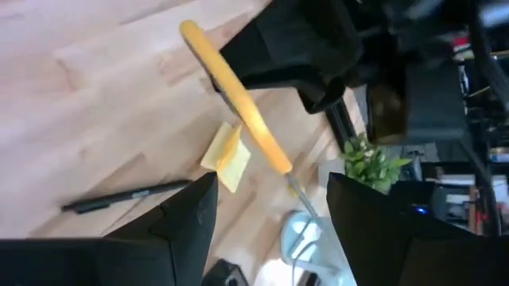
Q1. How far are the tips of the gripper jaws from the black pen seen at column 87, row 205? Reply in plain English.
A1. The black pen seen at column 87, row 205 sits 23.1 cm from the gripper's fingertips.

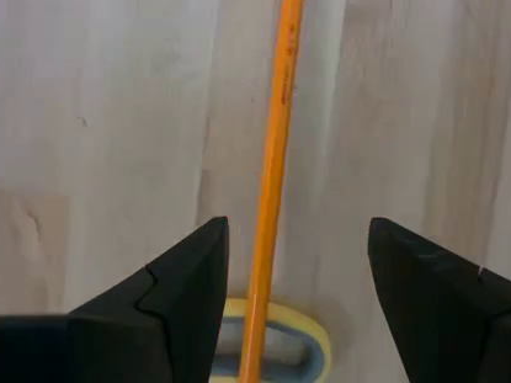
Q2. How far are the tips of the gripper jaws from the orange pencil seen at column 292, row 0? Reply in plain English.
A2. The orange pencil seen at column 292, row 0 sits 7.9 cm from the gripper's fingertips.

